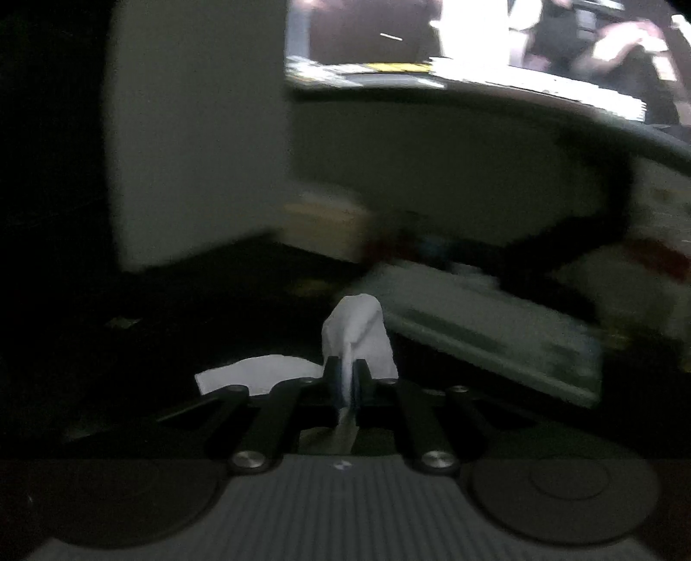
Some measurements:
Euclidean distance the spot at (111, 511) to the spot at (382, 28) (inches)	16.8
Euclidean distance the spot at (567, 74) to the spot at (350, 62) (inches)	9.6
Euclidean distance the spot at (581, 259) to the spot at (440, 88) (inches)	15.0
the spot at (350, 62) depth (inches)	12.8
